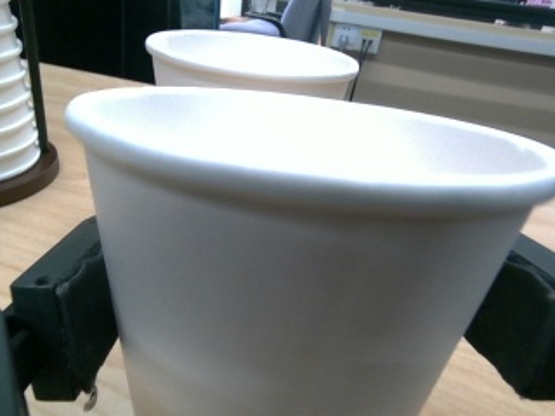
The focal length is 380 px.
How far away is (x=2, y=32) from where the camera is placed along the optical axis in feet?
0.640

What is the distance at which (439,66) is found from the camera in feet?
4.581

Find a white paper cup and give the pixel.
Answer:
(304, 215)

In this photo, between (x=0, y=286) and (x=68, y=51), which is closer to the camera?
(x=0, y=286)

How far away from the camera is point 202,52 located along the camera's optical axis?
0.606 feet

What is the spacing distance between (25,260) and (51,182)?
8.3 centimetres

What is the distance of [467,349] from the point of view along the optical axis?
180 millimetres

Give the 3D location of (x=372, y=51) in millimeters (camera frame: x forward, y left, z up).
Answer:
(1417, -348, 582)

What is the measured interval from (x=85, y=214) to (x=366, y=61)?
1419mm

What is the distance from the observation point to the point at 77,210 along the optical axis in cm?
22.7

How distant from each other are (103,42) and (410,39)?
1.107m

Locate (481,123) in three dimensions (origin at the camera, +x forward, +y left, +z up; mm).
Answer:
(1454, -760, 315)

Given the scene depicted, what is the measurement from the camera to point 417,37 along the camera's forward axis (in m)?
1.368

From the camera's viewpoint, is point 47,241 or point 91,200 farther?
point 91,200

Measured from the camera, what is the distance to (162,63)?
0.138 metres

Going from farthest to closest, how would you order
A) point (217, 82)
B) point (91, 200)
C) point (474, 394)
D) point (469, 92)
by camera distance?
point (469, 92) > point (91, 200) > point (474, 394) > point (217, 82)

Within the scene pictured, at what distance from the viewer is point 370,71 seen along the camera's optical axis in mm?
1463

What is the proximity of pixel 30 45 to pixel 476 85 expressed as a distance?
1495mm
